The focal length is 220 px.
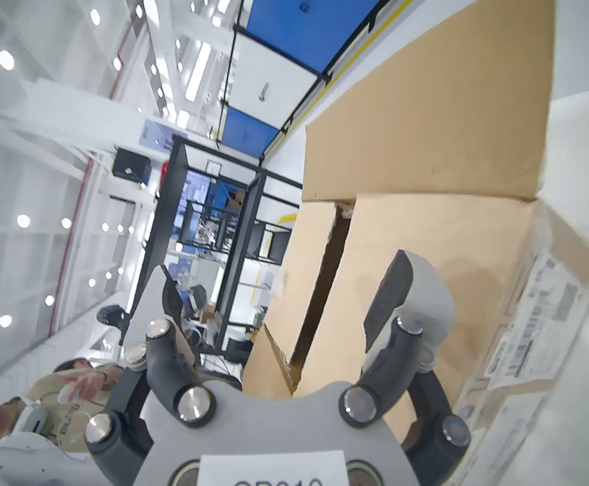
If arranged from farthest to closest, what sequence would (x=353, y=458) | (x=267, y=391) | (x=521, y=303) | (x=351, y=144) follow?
(x=267, y=391)
(x=351, y=144)
(x=521, y=303)
(x=353, y=458)

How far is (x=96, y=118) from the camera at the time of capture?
10.211 ft

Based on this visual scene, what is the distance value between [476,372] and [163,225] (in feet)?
3.162

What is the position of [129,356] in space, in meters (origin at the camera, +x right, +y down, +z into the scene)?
(-0.054, 0.037, 0.073)

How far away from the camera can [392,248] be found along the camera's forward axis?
0.567ft

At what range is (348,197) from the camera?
246mm

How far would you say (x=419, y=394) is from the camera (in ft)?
0.255

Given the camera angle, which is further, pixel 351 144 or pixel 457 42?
pixel 351 144

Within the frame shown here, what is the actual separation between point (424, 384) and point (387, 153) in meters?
0.171

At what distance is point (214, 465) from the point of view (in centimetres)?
5.2

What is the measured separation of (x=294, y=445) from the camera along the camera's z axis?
0.055 meters

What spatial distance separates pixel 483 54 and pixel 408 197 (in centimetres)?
9.3

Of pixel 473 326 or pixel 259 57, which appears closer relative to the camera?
pixel 473 326

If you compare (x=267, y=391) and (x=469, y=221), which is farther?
(x=267, y=391)

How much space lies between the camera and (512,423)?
0.151m

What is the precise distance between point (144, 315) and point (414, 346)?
0.314 feet

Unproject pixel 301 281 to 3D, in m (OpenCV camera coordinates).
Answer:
(0.015, 0.054, 0.316)

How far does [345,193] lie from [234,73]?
10.343ft

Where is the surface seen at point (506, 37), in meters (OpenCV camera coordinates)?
(0.114, -0.110, 0.100)

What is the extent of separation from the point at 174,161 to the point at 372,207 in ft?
2.687

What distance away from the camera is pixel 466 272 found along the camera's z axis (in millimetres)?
120

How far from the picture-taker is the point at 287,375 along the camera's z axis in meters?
0.289

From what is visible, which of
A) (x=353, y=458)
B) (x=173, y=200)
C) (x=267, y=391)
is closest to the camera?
(x=353, y=458)
